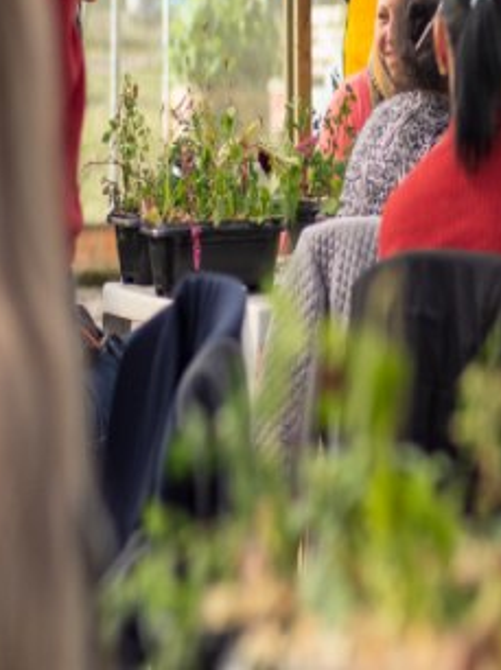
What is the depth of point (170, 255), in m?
4.383
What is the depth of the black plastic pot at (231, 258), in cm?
443.0
